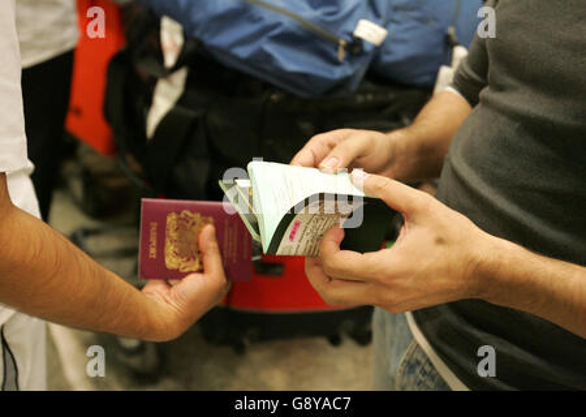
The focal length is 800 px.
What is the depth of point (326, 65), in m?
1.14
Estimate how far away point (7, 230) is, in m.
0.70
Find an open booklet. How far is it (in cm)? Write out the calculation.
Position in the image: (304, 209)
Edge pixels: (225, 194), (390, 223)
Size in the image = √((390 − 225)² + (223 − 194)²) = 168 px
Real size ≈ 15.9 cm
Depth = focal length × real size / size in the image = 800 × 15.9 / 168 = 75.7 cm
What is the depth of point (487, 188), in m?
0.81
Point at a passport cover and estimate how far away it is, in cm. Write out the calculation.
Position in the image: (184, 236)
Edge pixels: (141, 233), (251, 246)
Size in the image = √((251 − 141)² + (246 − 233)²) = 111 px
Real size ≈ 12.5 cm
Depth = focal length × real size / size in the image = 800 × 12.5 / 111 = 90.1 cm
